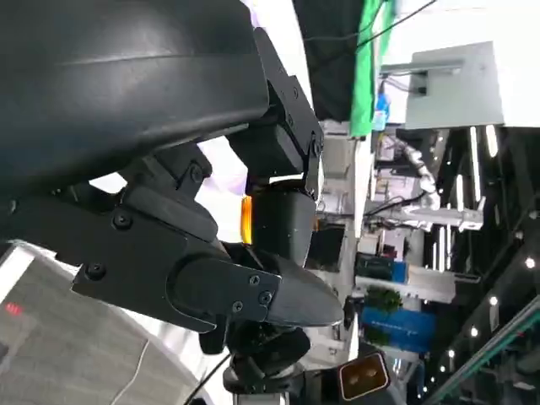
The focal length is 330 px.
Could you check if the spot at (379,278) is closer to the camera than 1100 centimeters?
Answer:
Yes.
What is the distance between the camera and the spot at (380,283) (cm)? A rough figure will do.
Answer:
492 centimeters.
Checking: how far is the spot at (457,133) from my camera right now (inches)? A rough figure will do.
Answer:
181 inches.
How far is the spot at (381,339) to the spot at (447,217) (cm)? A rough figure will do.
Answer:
314 centimeters.
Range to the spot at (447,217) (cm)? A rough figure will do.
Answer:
243 centimeters.
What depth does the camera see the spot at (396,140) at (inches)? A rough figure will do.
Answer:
97 inches.
